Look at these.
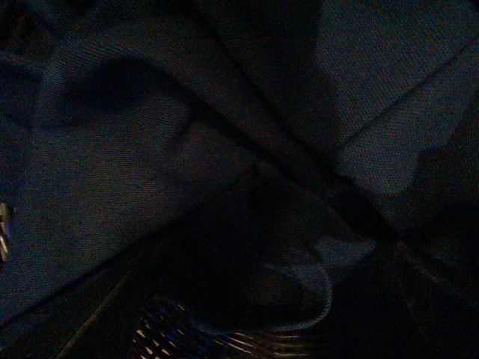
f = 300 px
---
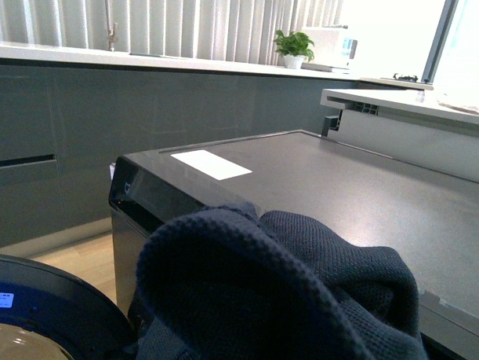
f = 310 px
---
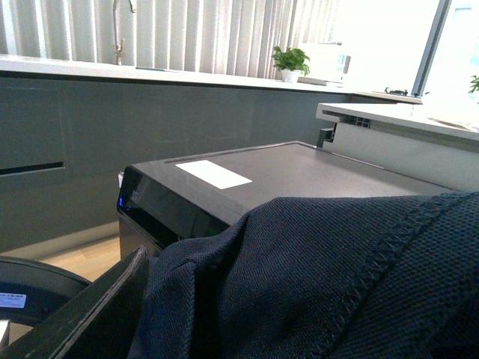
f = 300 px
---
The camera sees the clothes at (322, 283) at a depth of 0.069 m.
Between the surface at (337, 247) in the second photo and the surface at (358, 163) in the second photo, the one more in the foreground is the surface at (337, 247) in the second photo.
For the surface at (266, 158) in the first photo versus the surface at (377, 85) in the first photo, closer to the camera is the surface at (377, 85) in the first photo.
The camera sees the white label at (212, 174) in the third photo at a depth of 0.518 m.
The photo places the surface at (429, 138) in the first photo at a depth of 0.086 m.
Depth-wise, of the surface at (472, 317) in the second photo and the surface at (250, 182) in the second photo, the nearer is the surface at (472, 317) in the second photo.
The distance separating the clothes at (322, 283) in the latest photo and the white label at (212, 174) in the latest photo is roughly 0.456 m.
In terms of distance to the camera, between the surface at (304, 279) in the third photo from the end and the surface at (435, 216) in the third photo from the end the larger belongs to the surface at (304, 279) in the third photo from the end.
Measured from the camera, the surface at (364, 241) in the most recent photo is 0.068 m away.
